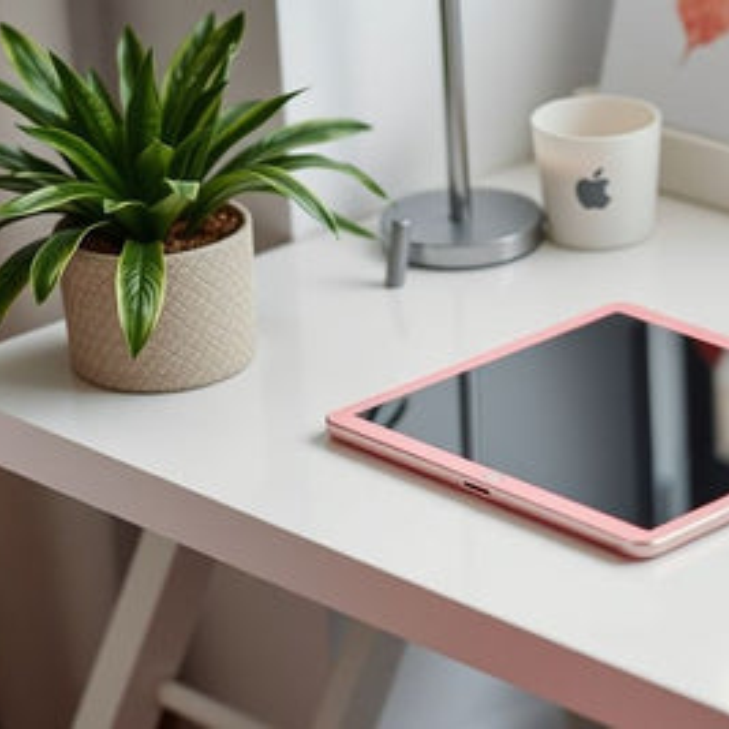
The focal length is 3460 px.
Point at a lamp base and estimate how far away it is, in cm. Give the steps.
Position in the image: (473, 233)
Endpoints: (380, 227), (541, 227)
Size in the image = 541 - 380 = 161 px
Actual size ~ 9.1 cm
Distance = focal length * actual size / size in the image = 3460 * 9.1 / 161 = 195.6 cm
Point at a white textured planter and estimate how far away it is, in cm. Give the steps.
Position in the image: (184, 320)
Endpoints: (69, 342), (252, 296)
Size in the image = sqrt((252 - 69)**2 + (342 - 296)**2) = 189 px
Actual size ~ 9.7 cm
Distance = focal length * actual size / size in the image = 3460 * 9.7 / 189 = 177.6 cm
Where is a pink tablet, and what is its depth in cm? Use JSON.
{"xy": [629, 430], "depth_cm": 175.7}
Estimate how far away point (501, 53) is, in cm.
207.5
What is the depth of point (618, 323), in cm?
186.2
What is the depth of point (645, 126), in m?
1.970
